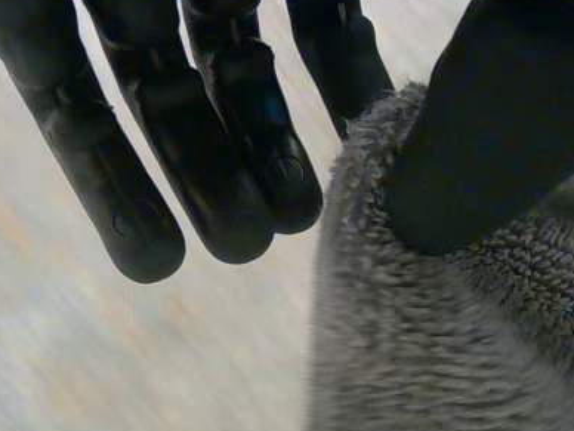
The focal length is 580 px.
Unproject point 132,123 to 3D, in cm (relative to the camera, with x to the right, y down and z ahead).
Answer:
(-16.6, -9.8, 64.2)

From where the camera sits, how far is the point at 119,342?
0.596m

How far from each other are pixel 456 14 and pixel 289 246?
331mm

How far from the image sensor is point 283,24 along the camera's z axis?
66.6 centimetres

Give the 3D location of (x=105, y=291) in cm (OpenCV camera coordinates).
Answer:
(-18.9, 7.9, 60.6)

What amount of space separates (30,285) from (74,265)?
49 millimetres

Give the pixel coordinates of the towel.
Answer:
[536, 413]

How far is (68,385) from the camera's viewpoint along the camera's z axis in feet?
1.922

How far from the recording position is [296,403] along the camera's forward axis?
58.7 centimetres

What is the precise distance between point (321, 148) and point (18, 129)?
0.326m

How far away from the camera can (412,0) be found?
680 mm

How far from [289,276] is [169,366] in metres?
0.156

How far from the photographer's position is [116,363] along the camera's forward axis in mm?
591

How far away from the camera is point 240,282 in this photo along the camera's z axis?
61.1cm

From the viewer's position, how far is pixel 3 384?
585mm
